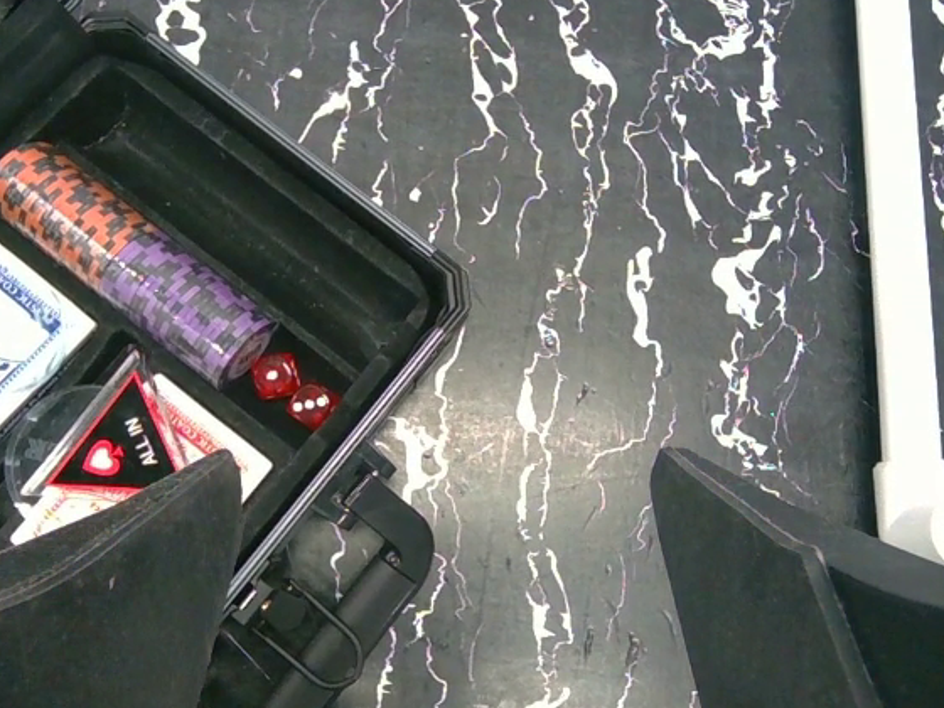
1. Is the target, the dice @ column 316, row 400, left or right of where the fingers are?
Left
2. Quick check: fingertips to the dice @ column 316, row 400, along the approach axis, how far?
11.8 cm
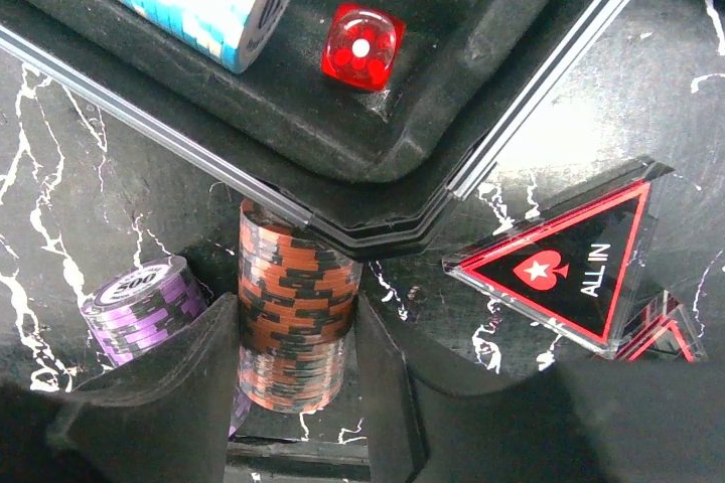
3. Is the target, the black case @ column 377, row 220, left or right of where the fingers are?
Right
